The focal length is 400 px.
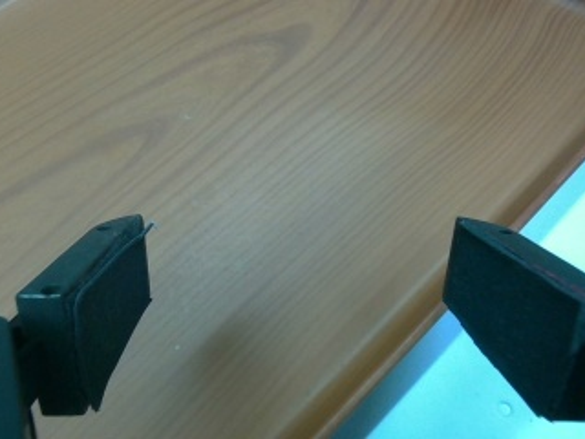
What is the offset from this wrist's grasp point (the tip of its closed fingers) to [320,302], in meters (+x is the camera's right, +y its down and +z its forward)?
(0.009, 0.019, 0.014)

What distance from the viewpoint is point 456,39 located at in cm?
17.4

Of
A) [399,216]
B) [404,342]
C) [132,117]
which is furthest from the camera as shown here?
[132,117]

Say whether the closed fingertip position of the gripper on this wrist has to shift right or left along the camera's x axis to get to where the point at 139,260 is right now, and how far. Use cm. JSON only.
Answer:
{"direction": "left", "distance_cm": 3.5}

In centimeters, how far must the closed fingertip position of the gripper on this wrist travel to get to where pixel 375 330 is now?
3.8

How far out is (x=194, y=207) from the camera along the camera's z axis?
14.3 cm

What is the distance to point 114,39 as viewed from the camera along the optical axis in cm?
18.2

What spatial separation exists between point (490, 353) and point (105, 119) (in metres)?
0.159

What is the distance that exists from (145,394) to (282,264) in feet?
0.192

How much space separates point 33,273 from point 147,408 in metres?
0.064

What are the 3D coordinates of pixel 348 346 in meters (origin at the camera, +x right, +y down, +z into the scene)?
(0.016, 0.038, 0.122)

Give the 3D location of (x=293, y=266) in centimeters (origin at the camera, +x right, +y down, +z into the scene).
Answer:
(0.0, 1.6, 13.3)

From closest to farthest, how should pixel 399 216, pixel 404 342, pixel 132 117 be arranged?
pixel 404 342 → pixel 399 216 → pixel 132 117

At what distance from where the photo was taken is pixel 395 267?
0.132 m

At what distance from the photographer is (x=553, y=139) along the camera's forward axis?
0.496 ft

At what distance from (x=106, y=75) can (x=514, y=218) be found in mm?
173

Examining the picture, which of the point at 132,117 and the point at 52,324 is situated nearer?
the point at 52,324

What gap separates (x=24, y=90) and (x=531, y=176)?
212 mm

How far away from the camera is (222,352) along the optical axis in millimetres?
121

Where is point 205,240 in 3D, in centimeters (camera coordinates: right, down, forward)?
(-3.1, 0.7, 13.7)

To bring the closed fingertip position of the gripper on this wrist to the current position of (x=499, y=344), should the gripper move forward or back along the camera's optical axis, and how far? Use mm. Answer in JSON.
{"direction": "back", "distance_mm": 32}

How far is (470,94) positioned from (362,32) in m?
0.054

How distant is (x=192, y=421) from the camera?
11.3 centimetres

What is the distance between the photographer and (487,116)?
157mm

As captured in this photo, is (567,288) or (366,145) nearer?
(567,288)

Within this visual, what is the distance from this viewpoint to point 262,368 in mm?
119

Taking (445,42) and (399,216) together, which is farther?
(445,42)
